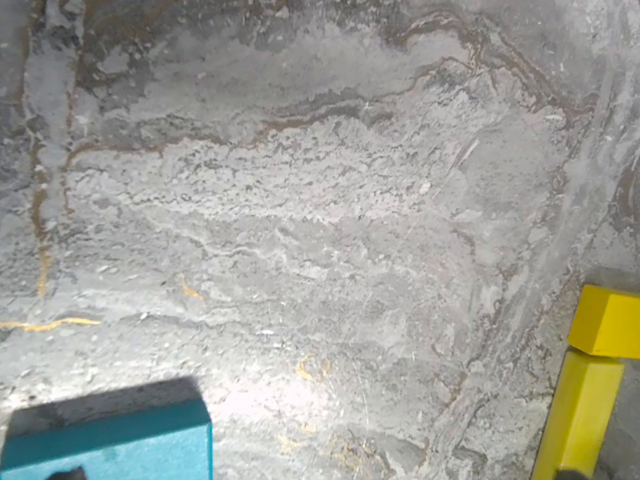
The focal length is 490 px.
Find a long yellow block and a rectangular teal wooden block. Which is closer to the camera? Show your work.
Long yellow block: pixel (621, 326), depth ≈ 23.9 cm
Rectangular teal wooden block: pixel (143, 456), depth ≈ 14.9 cm
Comparison: 14.9 < 23.9
Answer: rectangular teal wooden block
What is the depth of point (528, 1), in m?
0.20
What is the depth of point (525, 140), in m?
0.21
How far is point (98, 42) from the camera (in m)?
0.14
